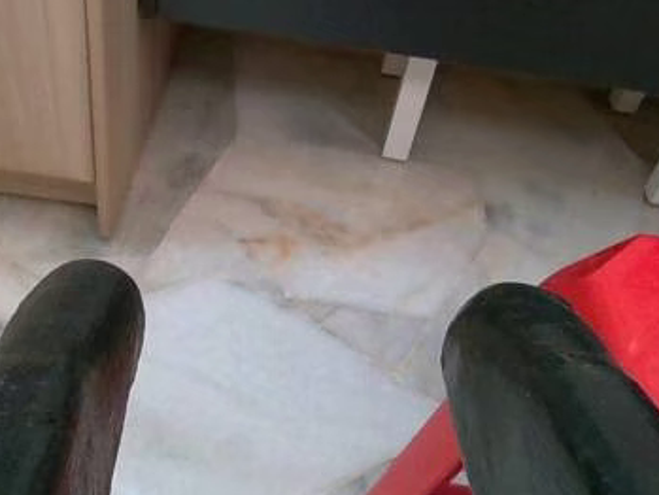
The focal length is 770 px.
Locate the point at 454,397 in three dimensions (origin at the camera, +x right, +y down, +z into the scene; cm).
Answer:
(1.7, 2.1, 10.6)

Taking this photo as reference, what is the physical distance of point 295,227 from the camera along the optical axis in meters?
1.029

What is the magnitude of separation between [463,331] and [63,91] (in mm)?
775

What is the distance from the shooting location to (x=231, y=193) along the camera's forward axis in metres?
1.057

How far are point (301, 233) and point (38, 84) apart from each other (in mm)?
387

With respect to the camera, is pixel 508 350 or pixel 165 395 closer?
pixel 508 350

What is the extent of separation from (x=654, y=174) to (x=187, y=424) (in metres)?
0.804

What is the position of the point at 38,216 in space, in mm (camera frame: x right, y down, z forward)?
(-373, -40, 949)

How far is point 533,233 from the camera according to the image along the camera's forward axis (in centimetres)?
111.1

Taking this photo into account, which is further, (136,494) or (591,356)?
(136,494)

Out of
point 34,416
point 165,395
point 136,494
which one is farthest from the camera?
point 165,395

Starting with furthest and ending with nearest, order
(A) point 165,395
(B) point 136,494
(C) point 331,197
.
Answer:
(C) point 331,197, (A) point 165,395, (B) point 136,494

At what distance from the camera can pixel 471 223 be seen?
43.37 inches

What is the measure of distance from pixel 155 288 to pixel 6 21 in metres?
0.338

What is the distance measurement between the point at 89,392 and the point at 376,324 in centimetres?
86.7

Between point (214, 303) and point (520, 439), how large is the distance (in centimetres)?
83.9

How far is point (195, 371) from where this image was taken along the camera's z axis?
2.722 ft

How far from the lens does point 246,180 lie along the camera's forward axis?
108.3cm

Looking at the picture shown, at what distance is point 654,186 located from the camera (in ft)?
3.913

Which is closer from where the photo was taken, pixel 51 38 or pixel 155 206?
pixel 51 38

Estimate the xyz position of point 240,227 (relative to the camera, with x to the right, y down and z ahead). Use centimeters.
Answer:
(-11.9, -2.5, 100.9)

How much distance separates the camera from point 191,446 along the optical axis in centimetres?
76.4

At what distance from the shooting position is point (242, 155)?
1121mm
